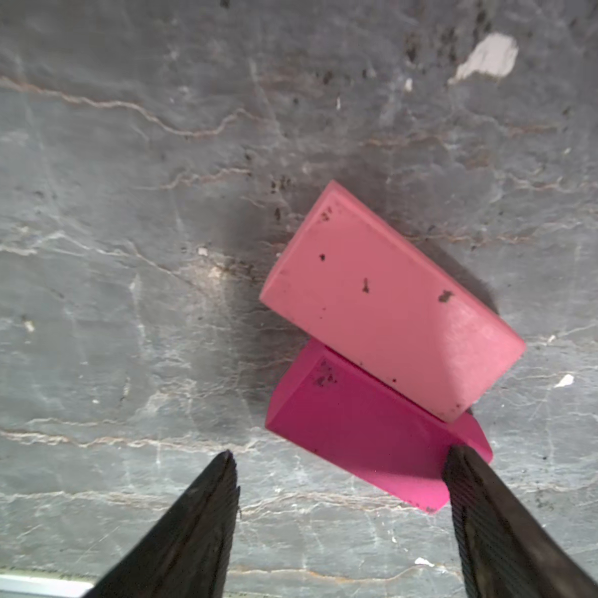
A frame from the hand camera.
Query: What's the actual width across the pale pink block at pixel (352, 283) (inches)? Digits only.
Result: 1
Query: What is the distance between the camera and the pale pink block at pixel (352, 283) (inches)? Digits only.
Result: 3
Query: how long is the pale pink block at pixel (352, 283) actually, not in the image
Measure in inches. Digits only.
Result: 2
